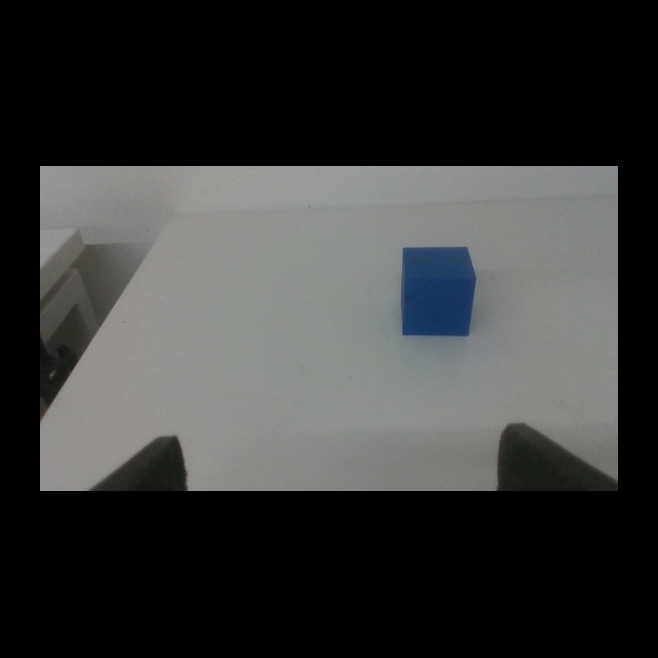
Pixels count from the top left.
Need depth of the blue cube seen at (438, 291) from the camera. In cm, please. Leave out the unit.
35.7
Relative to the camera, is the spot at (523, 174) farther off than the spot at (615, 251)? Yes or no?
Yes
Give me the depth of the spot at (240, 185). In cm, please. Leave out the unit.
59.0
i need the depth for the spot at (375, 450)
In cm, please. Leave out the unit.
28.9
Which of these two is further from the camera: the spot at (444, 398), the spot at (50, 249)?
spot at (50, 249)
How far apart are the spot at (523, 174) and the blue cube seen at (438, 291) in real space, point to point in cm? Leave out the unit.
30.5
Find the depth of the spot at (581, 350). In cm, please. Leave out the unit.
35.9
